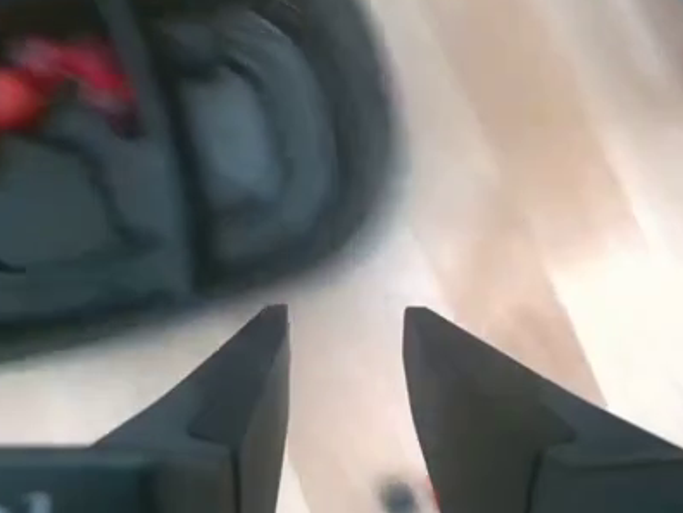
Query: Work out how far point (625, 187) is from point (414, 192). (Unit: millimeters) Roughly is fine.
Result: Approx. 97 mm.
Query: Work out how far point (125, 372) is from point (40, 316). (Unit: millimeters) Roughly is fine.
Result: Approx. 45 mm.
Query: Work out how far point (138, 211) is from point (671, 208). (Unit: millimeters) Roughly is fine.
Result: Approx. 245 mm.
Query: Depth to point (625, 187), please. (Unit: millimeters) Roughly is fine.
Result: Approx. 266 mm.
